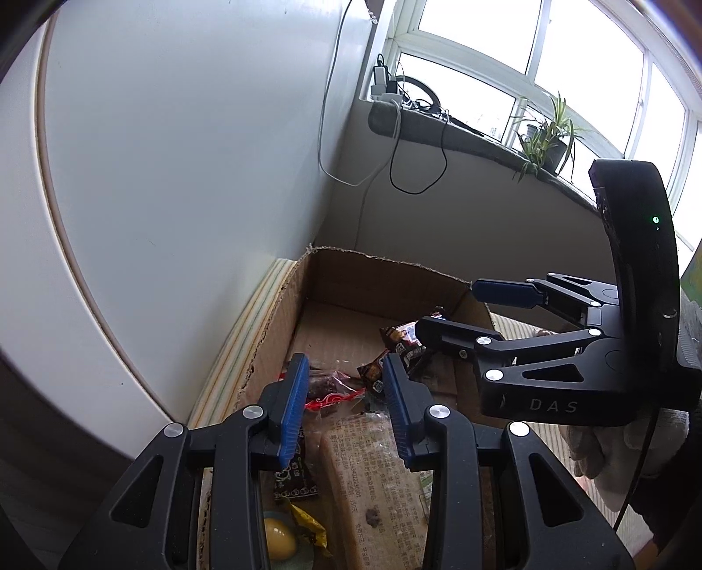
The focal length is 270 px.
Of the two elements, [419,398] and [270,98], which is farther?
[270,98]

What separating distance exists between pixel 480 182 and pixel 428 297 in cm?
47.6

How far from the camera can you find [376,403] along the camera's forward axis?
18.8 cm

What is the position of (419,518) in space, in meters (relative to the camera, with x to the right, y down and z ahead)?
(0.041, 0.127, 0.107)

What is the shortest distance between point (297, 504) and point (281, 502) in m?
0.010

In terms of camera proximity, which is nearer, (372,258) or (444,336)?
(444,336)

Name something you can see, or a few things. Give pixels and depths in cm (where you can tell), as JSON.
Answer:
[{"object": "tan biscuit pack", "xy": [369, 474], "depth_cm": 12.4}, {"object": "yellow candy", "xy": [279, 539]}, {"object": "bar", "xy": [404, 340], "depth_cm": 19.6}]

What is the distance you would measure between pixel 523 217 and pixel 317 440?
2.349 ft

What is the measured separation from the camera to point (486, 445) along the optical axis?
0.063 m

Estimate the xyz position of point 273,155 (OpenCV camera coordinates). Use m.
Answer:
(-0.066, -0.124, 0.217)

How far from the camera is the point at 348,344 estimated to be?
23.7 cm

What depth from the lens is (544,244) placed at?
2.005 ft

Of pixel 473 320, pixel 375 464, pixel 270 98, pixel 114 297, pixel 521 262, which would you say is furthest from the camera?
pixel 521 262

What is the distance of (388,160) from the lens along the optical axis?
0.572 meters

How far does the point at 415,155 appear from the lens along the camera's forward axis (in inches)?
21.94

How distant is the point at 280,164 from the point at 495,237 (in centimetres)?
61.0

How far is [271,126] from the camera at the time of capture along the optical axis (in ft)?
0.617

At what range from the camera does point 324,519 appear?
11.6 centimetres
